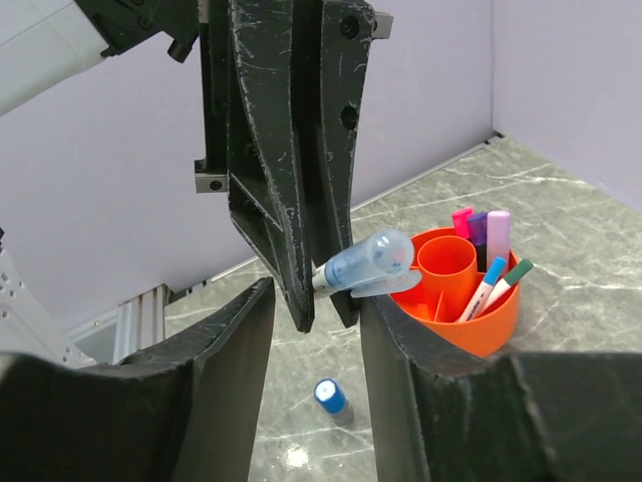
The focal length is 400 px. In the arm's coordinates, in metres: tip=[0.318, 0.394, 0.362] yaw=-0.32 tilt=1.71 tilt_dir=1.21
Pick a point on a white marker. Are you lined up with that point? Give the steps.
White marker: pixel (475, 305)
Going straight down, the gripper lands at: (314, 287)
Offset right in the image ≈ 0.087 m
Offset up in the image ≈ 0.171 m, ignoring height (the point only appears below the landing spot because of the viewpoint)
Image right, in the arm's axes = (cos(yaw), sin(yaw)) = (cos(-0.32), sin(-0.32)) = (0.949, -0.315)
Image up, in the arm's axes = (-sin(yaw), cos(yaw)) = (0.315, 0.949)
Move = offset right × image right + offset up × image up = 0.087 × (0.949, -0.315) + 0.171 × (0.315, 0.949) = (0.136, 0.135) m
New position = tip + move = (0.318, 0.394) + (0.136, 0.135) = (0.454, 0.529) m
Length of the move = √(0.136² + 0.135²) = 0.192 m
Lined up (within 0.02 m)? 0.192 ≥ 0.02, so no
